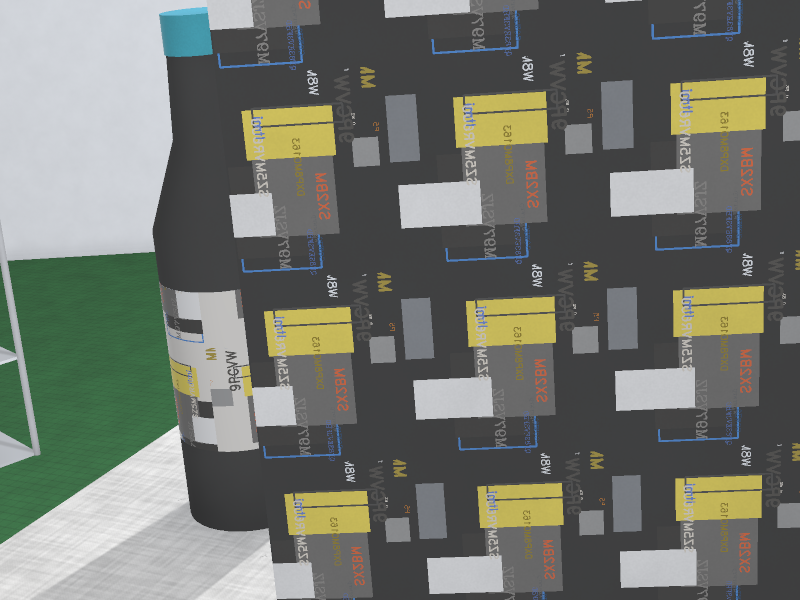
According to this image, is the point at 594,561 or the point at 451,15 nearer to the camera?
the point at 451,15

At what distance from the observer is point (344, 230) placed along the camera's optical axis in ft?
1.343

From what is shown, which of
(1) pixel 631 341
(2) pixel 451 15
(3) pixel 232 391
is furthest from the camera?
(3) pixel 232 391

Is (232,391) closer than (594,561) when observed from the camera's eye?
No

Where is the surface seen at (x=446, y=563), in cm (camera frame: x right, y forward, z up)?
(1.5, 44.3, -8.7)

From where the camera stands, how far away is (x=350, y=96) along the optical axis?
39.6 centimetres

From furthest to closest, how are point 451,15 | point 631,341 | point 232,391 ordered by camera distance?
point 232,391 → point 631,341 → point 451,15

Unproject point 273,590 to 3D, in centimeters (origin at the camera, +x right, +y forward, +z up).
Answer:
(-5.3, 55.9, -12.1)

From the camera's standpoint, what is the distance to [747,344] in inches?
16.25

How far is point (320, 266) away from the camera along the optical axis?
414 millimetres

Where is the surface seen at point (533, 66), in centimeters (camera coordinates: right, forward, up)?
(3.9, 39.0, 6.8)

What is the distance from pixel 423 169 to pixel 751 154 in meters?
0.097

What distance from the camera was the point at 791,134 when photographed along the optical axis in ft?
1.285

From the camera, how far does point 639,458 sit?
42.7cm

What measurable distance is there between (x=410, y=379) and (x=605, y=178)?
0.088 m

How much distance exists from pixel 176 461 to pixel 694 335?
0.353 metres

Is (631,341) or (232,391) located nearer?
(631,341)

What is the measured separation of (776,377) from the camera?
415mm

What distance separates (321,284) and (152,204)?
3.420 meters

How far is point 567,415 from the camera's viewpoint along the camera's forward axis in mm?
424

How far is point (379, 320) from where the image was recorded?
41.8 centimetres

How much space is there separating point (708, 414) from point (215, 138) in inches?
9.96

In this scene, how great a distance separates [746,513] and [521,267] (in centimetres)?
11.0
